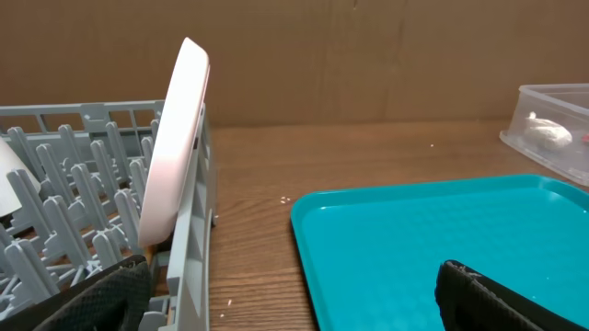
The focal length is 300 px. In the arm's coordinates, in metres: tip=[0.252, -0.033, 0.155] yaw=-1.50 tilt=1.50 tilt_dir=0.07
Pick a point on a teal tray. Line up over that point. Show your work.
Teal tray: at (379, 234)
Where the gripper would land: below the picture
Gap right in the picture: about 0.105 m
Gap up in the picture: about 0.194 m
Picture right, in the arm's axes = (cos(yaw), sin(yaw)) = (cos(-1.50), sin(-1.50)) = (0.071, -0.997)
Picture up, in the arm's axes = (-sin(yaw), cos(yaw)) = (0.997, 0.071)
Move = gap right * picture right + gap up * picture up = 0.105 * (0.071, -0.997) + 0.194 * (0.997, 0.071) = (0.201, -0.091) m
Goal = tip + move = (0.252, -0.033) + (0.201, -0.091) = (0.453, -0.124) m
Distance to move = sqrt(0.201^2 + (-0.091)^2) = 0.221 m
Lined up before the move (within 0.02 m)? 0.221 >= 0.02, so no
